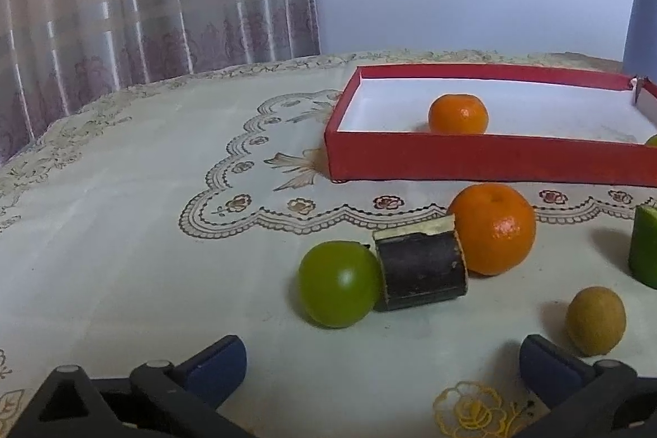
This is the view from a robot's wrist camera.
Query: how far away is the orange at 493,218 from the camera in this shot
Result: The orange at 493,218 appears at a camera distance of 17.3 cm.
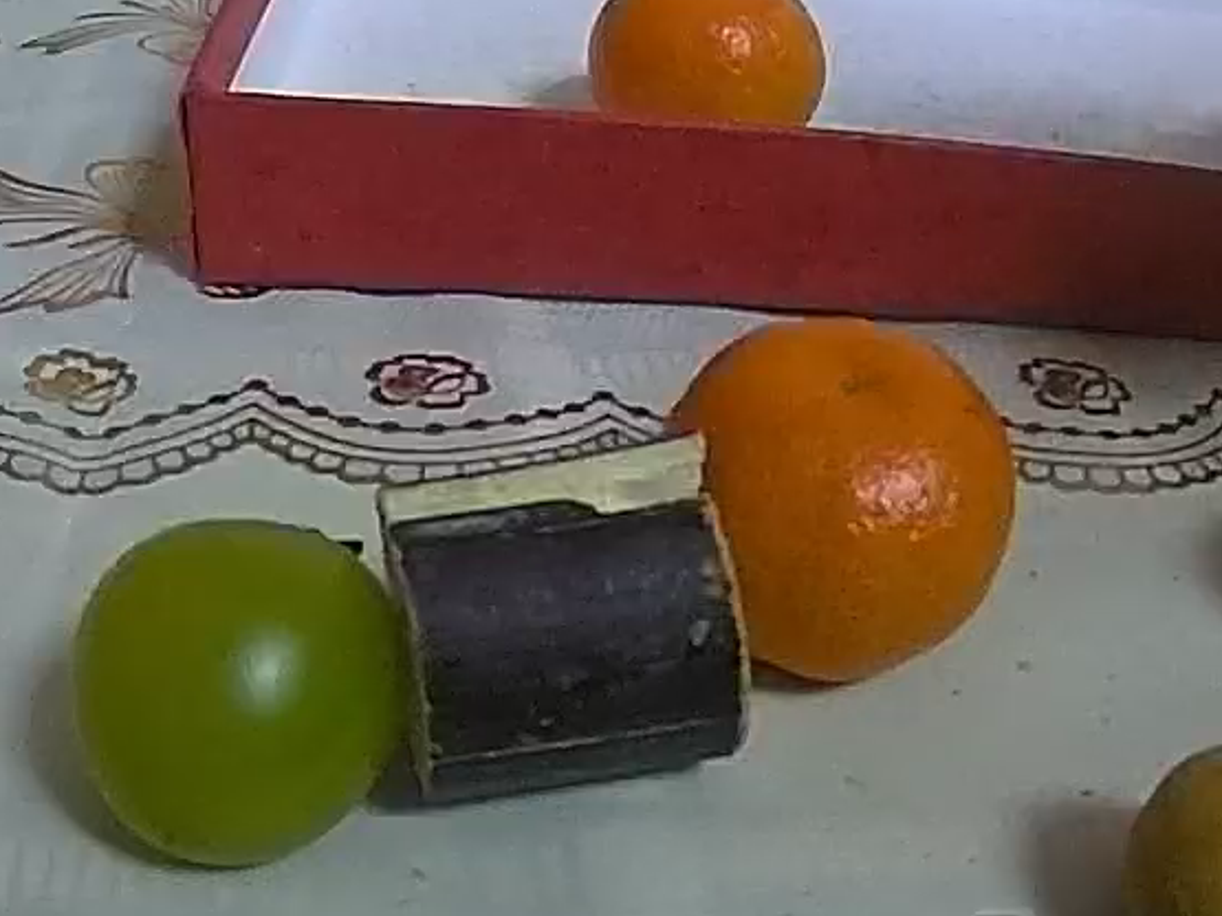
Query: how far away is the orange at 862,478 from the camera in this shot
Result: The orange at 862,478 appears at a camera distance of 17.2 cm.
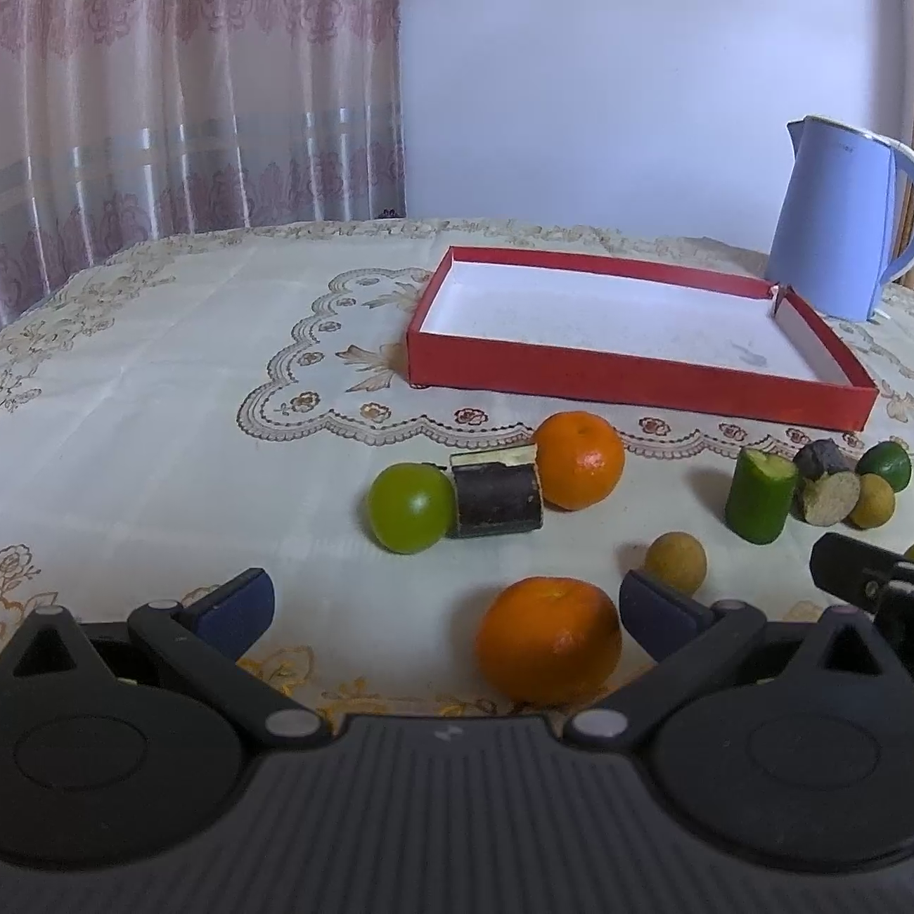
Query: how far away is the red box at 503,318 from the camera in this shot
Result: The red box at 503,318 appears at a camera distance of 38.2 cm.
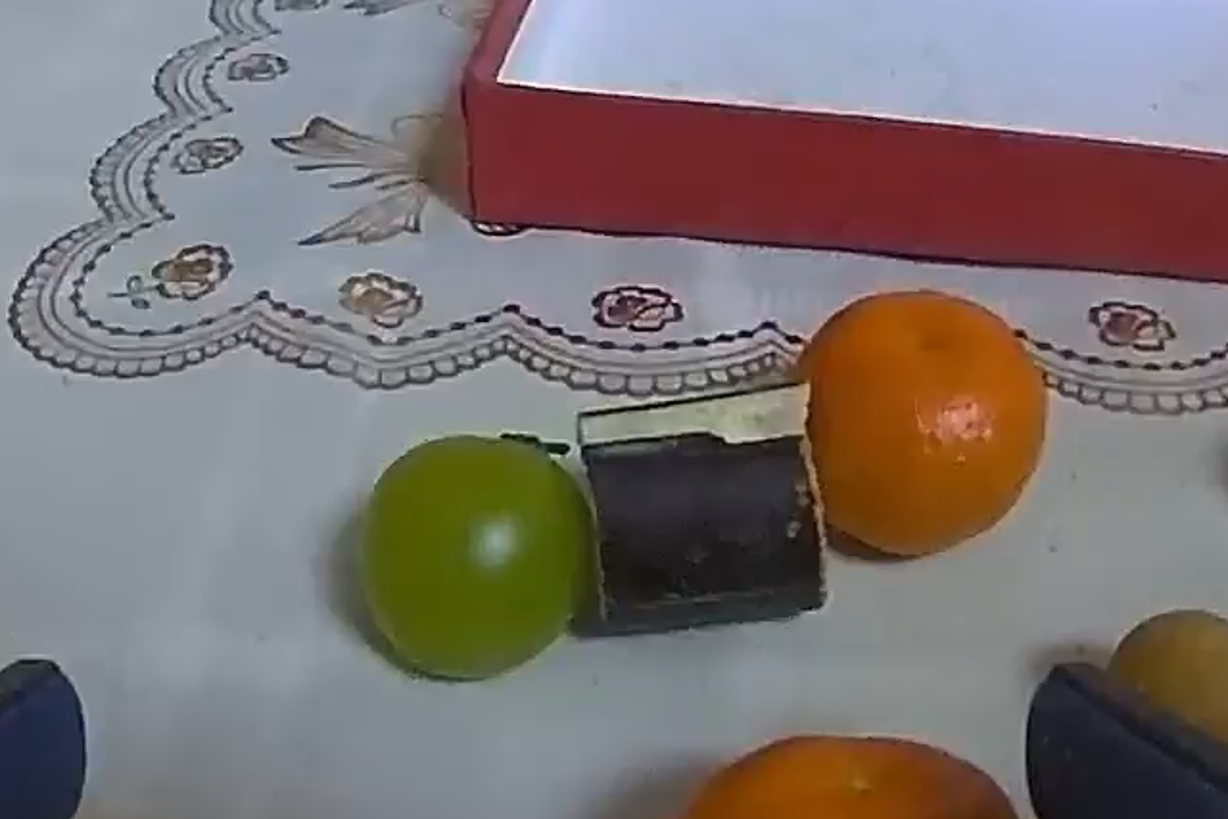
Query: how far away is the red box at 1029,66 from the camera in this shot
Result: The red box at 1029,66 appears at a camera distance of 37.2 cm.
